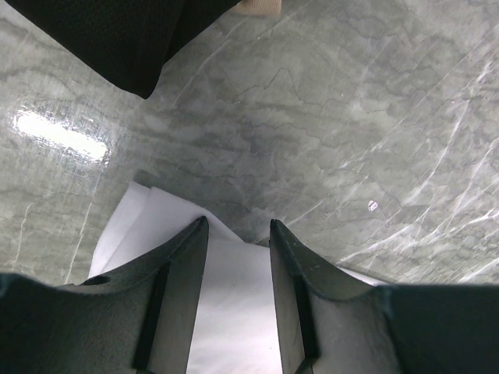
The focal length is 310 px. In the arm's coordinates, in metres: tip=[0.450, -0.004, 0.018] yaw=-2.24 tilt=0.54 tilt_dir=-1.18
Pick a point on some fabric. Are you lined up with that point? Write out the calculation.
Fabric: pixel (125, 39)
Where the gripper would land: (232, 217)
Gap right in the image ≈ -0.037 m
Gap up in the image ≈ 0.080 m
Image right, in the arm's axes = (cos(yaw), sin(yaw)) = (cos(-2.24), sin(-2.24)) = (-0.620, -0.784)
Image up, in the arm's axes = (-sin(yaw), cos(yaw)) = (0.784, -0.620)
Move = gap right × image right + gap up × image up = -0.037 × (-0.620, -0.784) + 0.080 × (0.784, -0.620) = (0.086, -0.021) m
New position = tip + move = (0.450, -0.004) + (0.086, -0.021) = (0.536, -0.025) m
Length of the move = √(0.086² + (-0.021)²) = 0.089 m
Lined up (within 0.02 m)? 0.089 ≥ 0.02, so no
